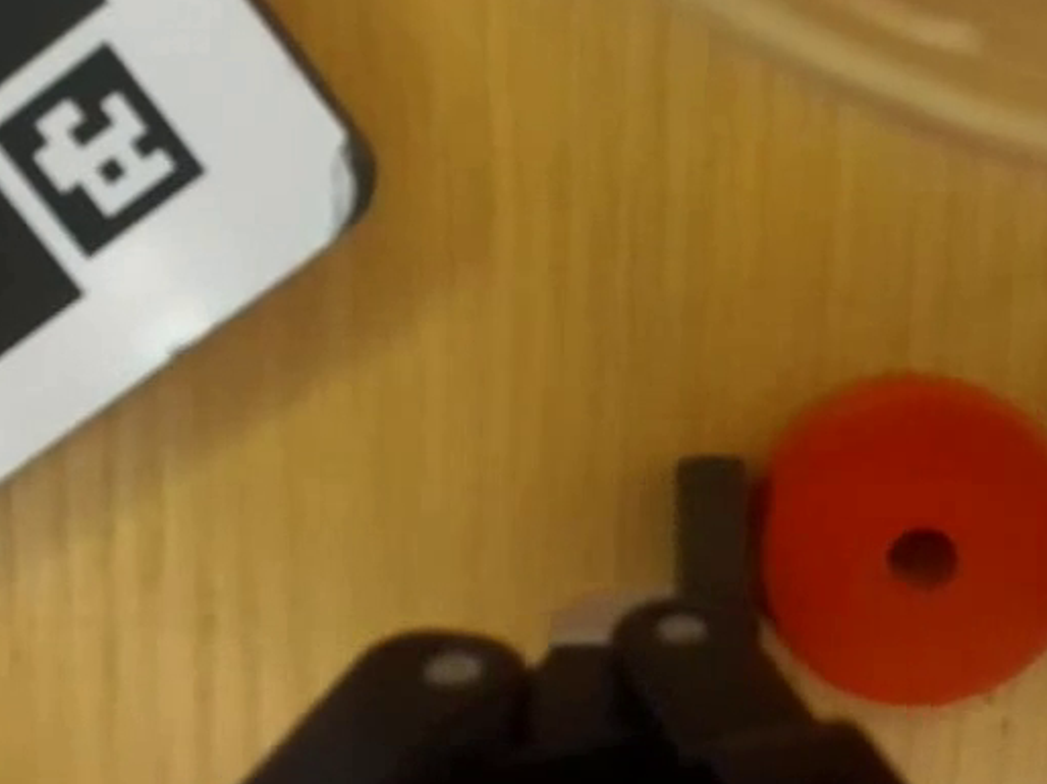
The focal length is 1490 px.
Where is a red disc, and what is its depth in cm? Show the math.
Position in the image: (925, 469)
Edge pixels: (924, 373), (924, 705)
Size in pixels = 705 − 373 = 332 px
Real size ≈ 3.7 cm
Depth = focal length × real size ÷ size in pixels = 1490 × 3.7 ÷ 332 = 16.6 cm
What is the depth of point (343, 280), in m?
0.163
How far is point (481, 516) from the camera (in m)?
0.169
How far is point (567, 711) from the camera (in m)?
0.120
